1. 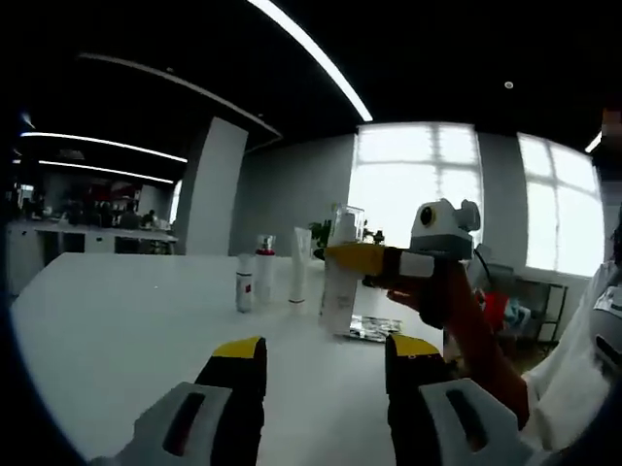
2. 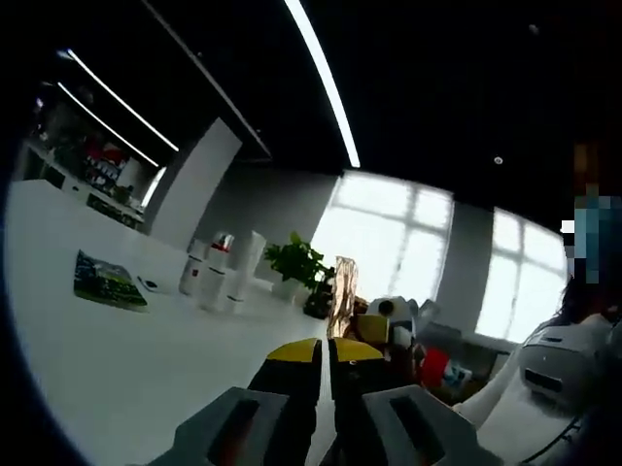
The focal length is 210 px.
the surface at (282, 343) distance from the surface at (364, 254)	7.3 feet.
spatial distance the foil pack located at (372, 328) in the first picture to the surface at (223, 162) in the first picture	10.1 feet.
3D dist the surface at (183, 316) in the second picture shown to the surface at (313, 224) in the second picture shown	8.4 feet.
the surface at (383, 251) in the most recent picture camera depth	8.0 feet.
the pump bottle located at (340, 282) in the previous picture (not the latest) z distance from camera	0.6 feet.
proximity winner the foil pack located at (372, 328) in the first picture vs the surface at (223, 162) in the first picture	The foil pack located at (372, 328) in the first picture.
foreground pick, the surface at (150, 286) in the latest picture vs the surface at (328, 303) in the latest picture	The surface at (150, 286) in the latest picture.
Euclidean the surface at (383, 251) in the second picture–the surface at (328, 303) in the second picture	5.4 feet.
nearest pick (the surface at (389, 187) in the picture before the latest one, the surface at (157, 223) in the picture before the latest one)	The surface at (389, 187) in the picture before the latest one.
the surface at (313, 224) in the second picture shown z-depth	9.2 feet.
